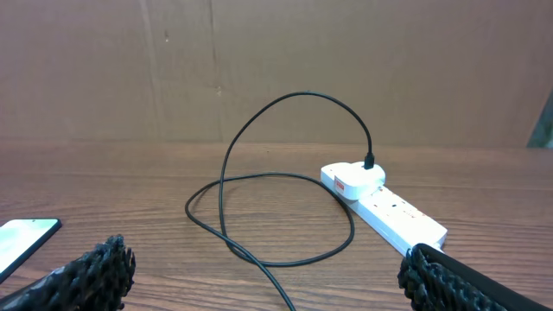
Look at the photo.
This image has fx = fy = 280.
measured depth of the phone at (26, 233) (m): 0.37
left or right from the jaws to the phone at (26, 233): left
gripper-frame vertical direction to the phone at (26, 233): down
